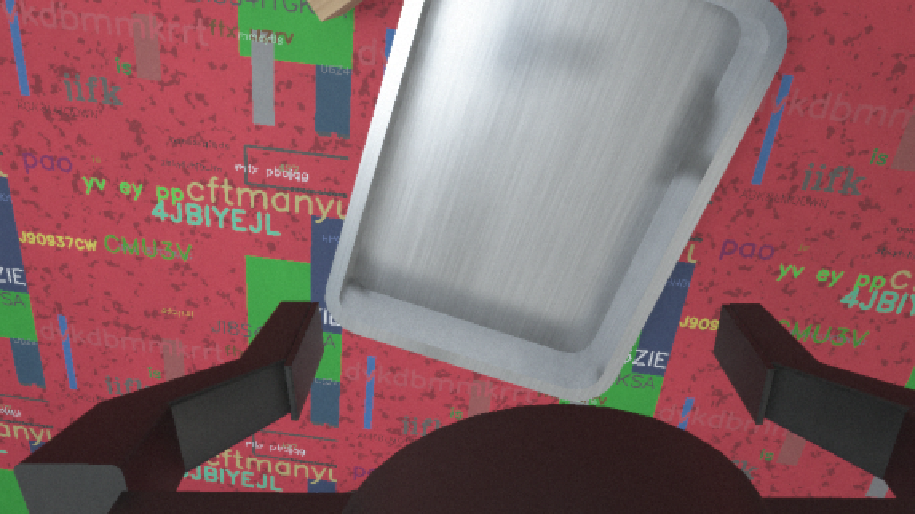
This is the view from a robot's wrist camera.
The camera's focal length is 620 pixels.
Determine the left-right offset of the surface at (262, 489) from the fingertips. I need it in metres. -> left 0.149 m
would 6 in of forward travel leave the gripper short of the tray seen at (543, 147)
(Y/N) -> Y
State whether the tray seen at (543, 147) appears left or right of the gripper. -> right
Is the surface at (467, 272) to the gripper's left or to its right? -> left
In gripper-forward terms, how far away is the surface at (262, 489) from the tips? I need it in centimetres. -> 19.9 cm
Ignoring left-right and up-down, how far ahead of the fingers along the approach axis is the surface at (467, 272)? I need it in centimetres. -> 19.0 cm
